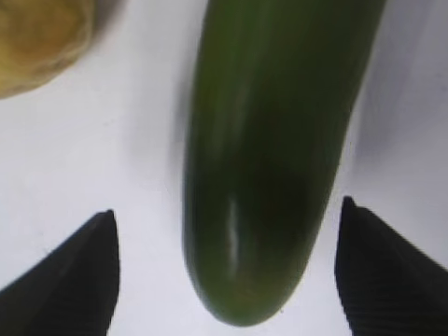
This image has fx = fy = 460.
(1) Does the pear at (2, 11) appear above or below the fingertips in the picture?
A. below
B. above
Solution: B
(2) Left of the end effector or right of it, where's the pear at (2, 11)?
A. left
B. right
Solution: A
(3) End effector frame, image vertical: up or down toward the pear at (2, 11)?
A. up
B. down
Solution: A
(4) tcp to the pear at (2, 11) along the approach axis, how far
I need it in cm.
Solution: 1.7 cm.
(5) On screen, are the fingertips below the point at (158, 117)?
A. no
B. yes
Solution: B
